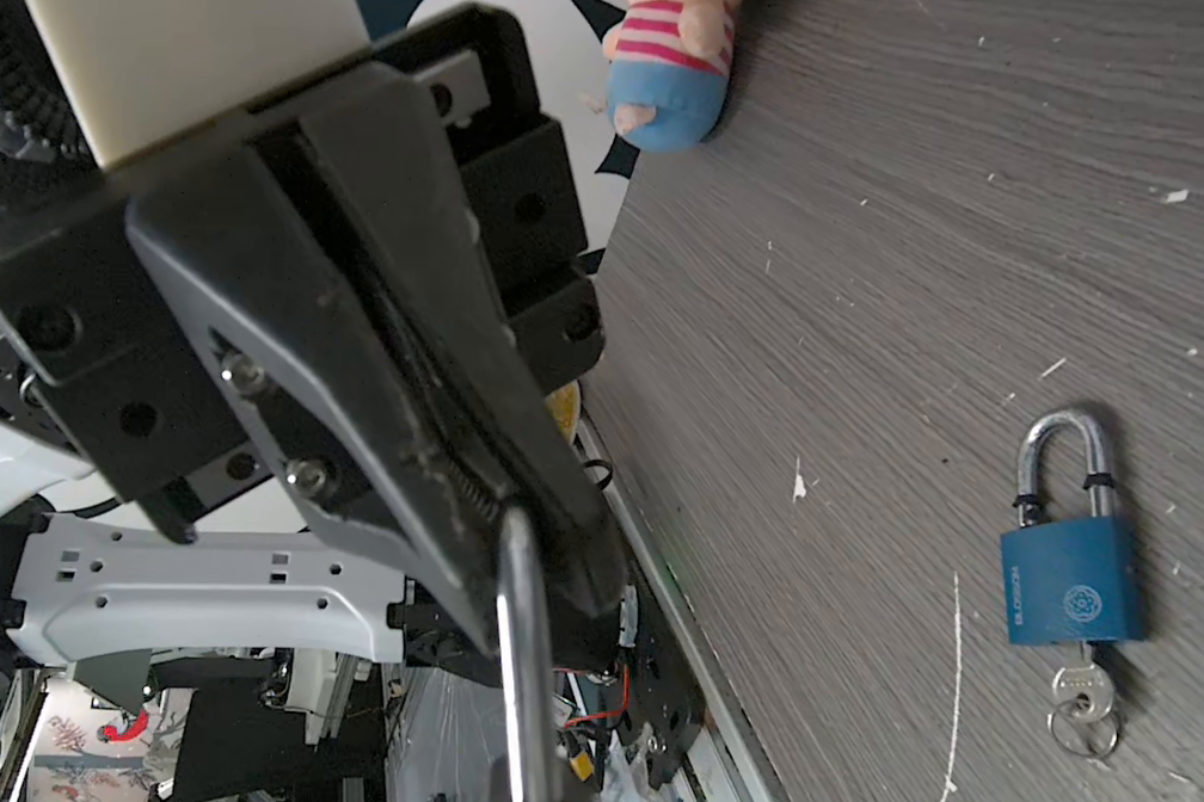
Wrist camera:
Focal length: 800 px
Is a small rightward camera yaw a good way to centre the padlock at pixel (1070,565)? yes
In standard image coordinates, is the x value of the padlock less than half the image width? no
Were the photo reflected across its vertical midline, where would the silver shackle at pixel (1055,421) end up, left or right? left
